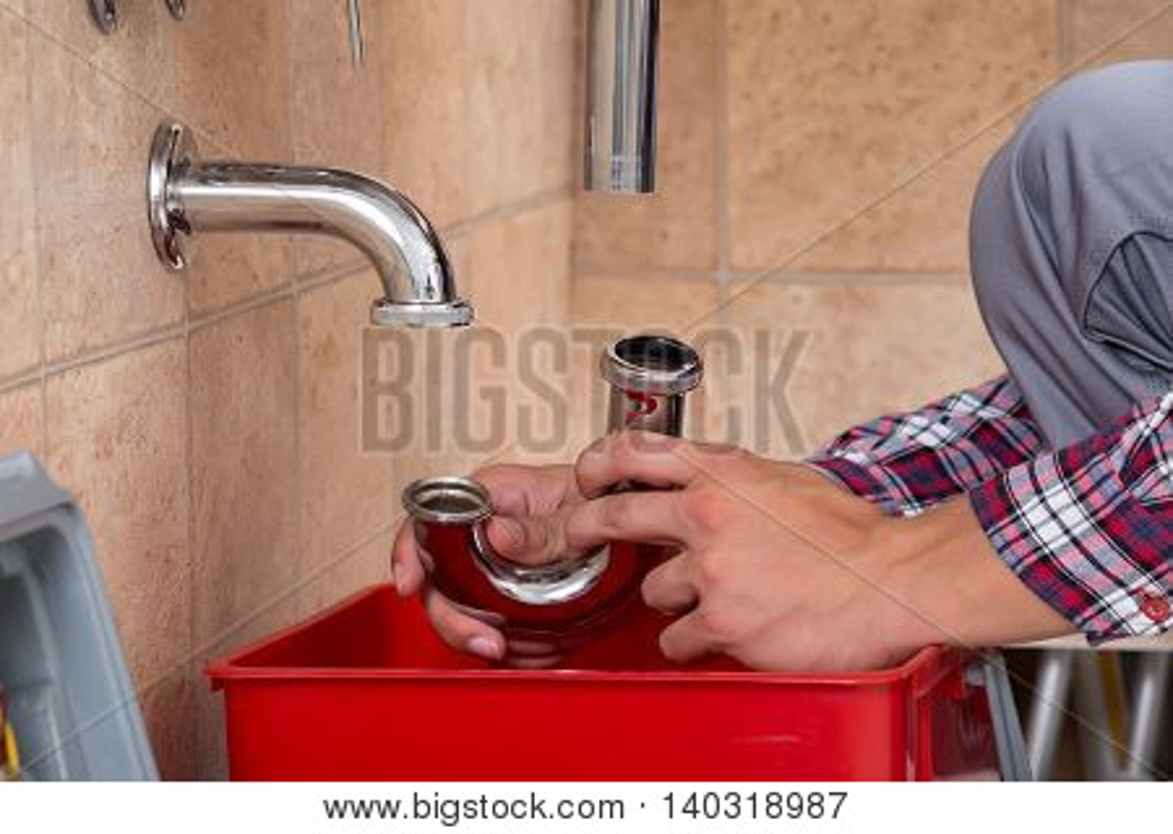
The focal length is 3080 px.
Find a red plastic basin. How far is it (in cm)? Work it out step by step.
Location: (577, 712)
Endpoints: (225, 697), (991, 728)
Apparent span = √((991 - 225)² + (728 - 697)²) = 767 px
Physical span ≈ 34.9 cm
Depth = focal length · physical span / apparent span = 3080 · 34.9 / 767 = 140.1 cm
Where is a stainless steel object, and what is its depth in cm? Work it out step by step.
Location: (303, 212)
Endpoints: (149, 168), (470, 308)
Apparent span = √((470 - 149)² + (308 - 168)²) = 350 px
Physical span ≈ 16.6 cm
Depth = focal length · physical span / apparent span = 3080 · 16.6 / 350 = 146.1 cm
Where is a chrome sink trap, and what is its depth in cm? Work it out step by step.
Location: (569, 577)
Endpoints: (475, 613), (694, 350)
Apparent span = √((694 - 475)² + (613 - 350)²) = 342 px
Physical span ≈ 16.8 cm
Depth = focal length · physical span / apparent span = 3080 · 16.8 / 342 = 151.3 cm
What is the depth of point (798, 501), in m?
1.536
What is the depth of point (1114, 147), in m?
1.655
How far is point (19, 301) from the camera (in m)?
1.343
